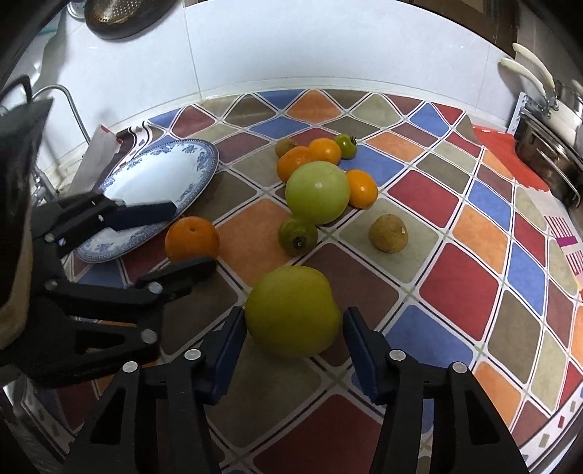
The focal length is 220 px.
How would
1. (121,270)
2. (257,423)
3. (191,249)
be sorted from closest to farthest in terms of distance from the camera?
(257,423)
(191,249)
(121,270)

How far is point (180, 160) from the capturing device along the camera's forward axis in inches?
10.04

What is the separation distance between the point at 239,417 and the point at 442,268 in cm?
17.9

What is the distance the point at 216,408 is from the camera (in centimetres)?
10.4

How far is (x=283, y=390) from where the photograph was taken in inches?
4.41

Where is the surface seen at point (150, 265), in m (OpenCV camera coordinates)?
(-0.125, 0.013, 0.166)

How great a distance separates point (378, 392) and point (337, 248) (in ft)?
0.386

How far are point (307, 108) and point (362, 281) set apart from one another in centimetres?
31.1

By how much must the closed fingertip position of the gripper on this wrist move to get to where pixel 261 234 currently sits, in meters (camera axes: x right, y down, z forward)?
(-0.028, -0.050, 0.050)

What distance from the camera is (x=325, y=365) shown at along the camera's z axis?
4.71 inches

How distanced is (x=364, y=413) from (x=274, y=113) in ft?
1.325

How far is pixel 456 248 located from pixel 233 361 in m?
0.193

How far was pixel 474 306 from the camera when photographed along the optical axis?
0.130 m

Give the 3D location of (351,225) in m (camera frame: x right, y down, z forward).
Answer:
(0.046, -0.021, 0.181)

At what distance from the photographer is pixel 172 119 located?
31.6cm

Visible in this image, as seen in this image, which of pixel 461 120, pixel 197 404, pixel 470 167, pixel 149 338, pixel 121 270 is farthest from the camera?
pixel 461 120

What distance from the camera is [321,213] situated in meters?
0.160

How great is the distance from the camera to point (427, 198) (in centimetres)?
19.9

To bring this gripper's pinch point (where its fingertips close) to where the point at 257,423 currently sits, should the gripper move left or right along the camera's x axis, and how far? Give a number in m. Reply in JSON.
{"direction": "left", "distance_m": 0.022}

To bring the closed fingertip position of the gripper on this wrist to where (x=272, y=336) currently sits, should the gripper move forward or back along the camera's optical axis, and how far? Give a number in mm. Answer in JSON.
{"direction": "back", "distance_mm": 27}

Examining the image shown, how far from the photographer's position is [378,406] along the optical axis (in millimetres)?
101

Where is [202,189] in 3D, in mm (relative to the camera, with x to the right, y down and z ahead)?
(-88, -59, 197)

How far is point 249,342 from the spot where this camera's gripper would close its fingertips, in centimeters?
3.6

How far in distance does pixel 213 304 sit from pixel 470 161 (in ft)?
1.281

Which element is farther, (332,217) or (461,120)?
(461,120)

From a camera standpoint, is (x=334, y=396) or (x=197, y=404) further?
(x=334, y=396)
